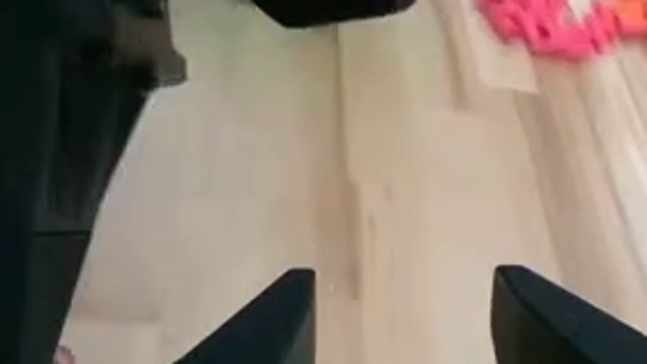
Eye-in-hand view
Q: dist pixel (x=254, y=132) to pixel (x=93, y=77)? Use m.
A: 0.263 m
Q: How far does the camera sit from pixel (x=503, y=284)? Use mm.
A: 101 mm
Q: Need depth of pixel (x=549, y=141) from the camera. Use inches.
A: 17.9 in
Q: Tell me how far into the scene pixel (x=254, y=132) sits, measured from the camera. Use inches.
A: 16.1 in
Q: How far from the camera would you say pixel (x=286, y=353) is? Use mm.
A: 79 mm
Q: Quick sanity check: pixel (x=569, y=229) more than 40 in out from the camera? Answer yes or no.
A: no
